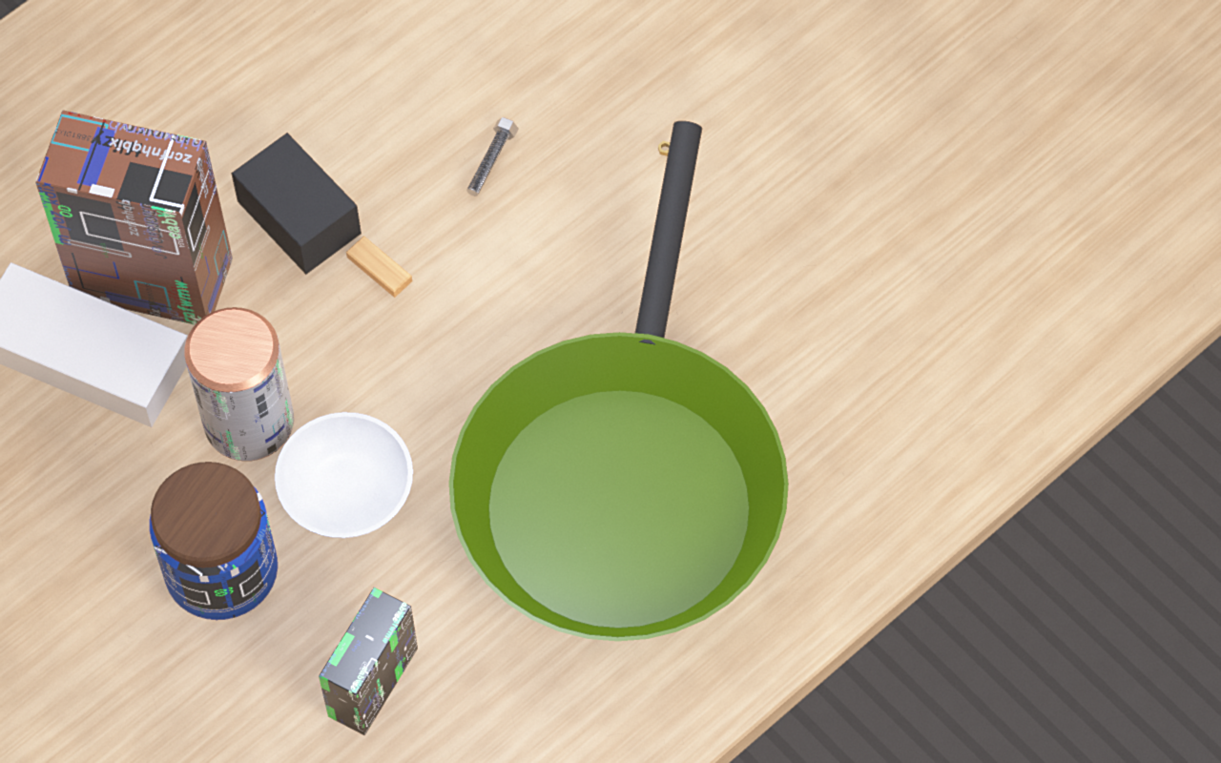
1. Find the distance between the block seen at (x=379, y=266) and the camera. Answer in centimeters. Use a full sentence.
The distance from the camera to the block seen at (x=379, y=266) is 250 cm.
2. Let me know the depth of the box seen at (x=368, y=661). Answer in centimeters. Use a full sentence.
The box seen at (x=368, y=661) is at a depth of 229 cm.
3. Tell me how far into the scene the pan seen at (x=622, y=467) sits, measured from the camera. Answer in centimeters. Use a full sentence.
In camera coordinates, the pan seen at (x=622, y=467) has a depth of 243 cm.
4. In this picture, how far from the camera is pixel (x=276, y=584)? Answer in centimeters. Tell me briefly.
From the lens, pixel (x=276, y=584) is about 240 cm away.
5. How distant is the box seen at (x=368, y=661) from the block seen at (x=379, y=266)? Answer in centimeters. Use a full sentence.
The direct distance between the block seen at (x=379, y=266) and the box seen at (x=368, y=661) works out to 35 cm.
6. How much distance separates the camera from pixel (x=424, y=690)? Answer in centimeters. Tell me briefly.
Pixel (x=424, y=690) sits 236 cm from the camera.
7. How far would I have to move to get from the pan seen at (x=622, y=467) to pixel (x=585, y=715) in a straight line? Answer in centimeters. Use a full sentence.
The real-world distance between the pan seen at (x=622, y=467) and pixel (x=585, y=715) is approximately 19 cm.
